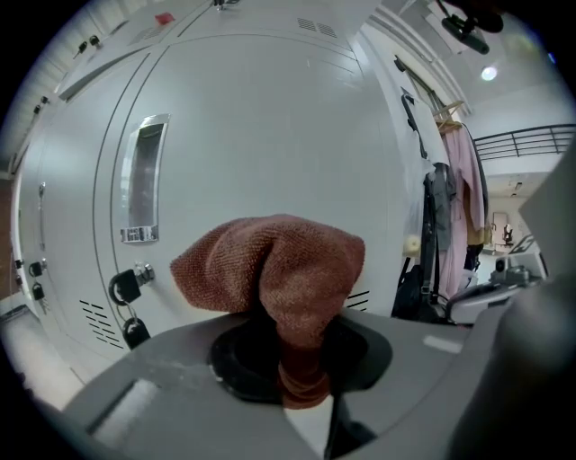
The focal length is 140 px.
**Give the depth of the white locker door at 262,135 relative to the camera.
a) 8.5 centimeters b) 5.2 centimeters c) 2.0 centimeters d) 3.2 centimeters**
a)

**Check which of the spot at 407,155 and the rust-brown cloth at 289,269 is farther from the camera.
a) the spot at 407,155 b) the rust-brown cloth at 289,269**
a)

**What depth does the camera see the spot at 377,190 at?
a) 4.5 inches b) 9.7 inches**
a)

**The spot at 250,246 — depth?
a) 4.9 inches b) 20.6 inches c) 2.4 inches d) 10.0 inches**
c)

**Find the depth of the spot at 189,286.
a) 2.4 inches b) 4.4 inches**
a)

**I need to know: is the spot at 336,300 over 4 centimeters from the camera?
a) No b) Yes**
b)

